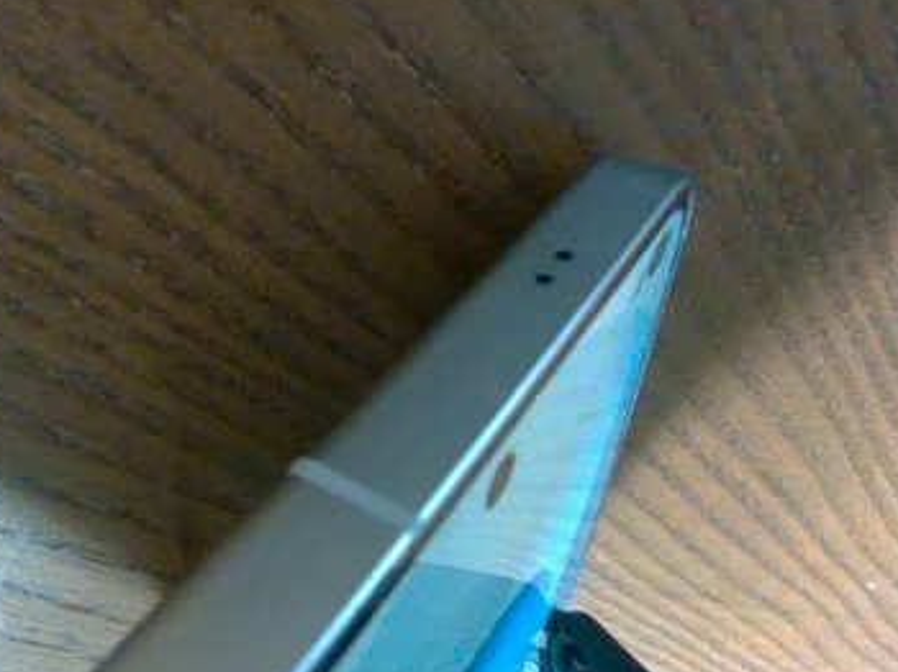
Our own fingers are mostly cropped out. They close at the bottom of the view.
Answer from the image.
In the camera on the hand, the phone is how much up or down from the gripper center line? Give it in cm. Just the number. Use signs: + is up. +3.9
